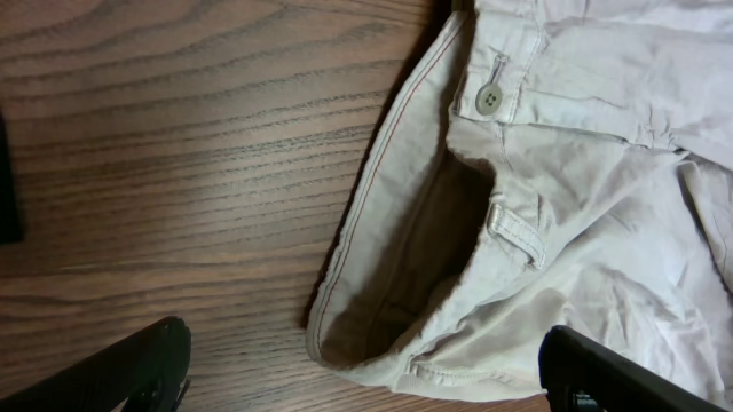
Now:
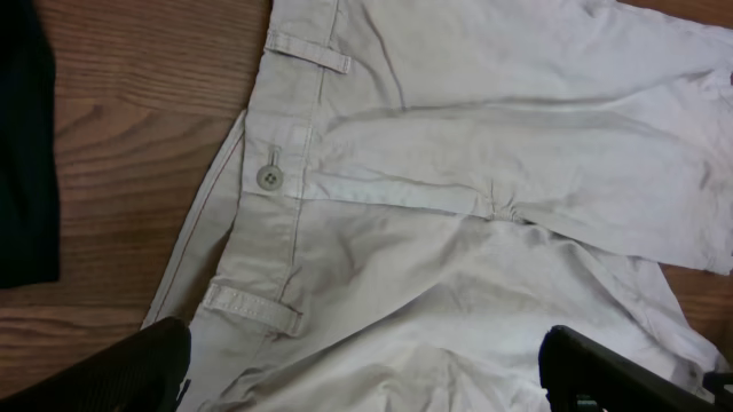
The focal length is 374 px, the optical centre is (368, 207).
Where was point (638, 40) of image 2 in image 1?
out of view
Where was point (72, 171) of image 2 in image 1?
[16, 71]
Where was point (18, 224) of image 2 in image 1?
out of view
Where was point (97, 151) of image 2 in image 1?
[53, 40]
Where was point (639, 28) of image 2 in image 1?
out of view
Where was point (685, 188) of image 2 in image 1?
out of view
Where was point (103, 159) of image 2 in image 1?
[65, 54]
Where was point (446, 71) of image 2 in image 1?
out of view
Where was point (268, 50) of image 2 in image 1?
out of view
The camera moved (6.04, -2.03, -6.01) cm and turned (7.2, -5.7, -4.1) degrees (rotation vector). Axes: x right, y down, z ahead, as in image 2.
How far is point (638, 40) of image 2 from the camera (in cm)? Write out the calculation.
In image 1: out of view, so can't triangulate
Depth ≈ 38.0 cm
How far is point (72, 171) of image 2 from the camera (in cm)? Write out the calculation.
In image 1: (16, 71)
Lens distortion: small
Without the rotation = (16, 71) rotated by (-7.2, 5.7, 4.1) degrees = (99, 110)
Disparity in y = 110 - 171 = -61 px
Pixels from centre = 110 - 207 = -97 px
Depth = (focal length * move down - pixels from centre * move ahead) / disparity = (374 * (-2.03) - (-97) * (-6.01)) / (-61) = (-759.22 - 582.97) / (-61) = -1342.19 / (-61) = 22.0 cm
